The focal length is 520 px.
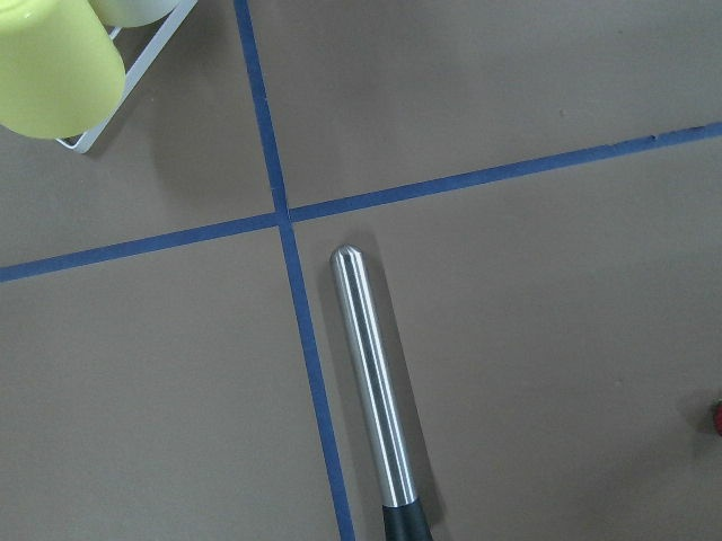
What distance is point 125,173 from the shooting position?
365 mm

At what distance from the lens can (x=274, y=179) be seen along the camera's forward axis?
36.5 cm

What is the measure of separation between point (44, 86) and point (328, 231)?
18.3cm

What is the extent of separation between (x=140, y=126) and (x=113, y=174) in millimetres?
38

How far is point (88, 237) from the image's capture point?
363mm

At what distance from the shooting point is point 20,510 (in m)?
0.36

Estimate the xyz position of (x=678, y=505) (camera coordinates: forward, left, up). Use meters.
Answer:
(0.359, -0.218, -0.160)

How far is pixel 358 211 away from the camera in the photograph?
36.5 centimetres

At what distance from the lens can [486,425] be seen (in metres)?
0.36

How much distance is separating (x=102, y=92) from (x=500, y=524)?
1.191 feet

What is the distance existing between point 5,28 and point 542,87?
1.034 feet

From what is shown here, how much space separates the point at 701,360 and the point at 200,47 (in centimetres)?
41.1

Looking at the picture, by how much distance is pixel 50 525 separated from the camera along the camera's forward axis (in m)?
0.36

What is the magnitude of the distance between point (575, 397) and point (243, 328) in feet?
0.77

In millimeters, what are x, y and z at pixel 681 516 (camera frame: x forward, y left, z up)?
(359, -221, -168)

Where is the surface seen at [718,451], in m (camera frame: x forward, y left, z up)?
(0.360, -0.246, -0.123)

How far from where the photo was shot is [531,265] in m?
0.36

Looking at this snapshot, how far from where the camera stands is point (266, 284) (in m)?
0.36
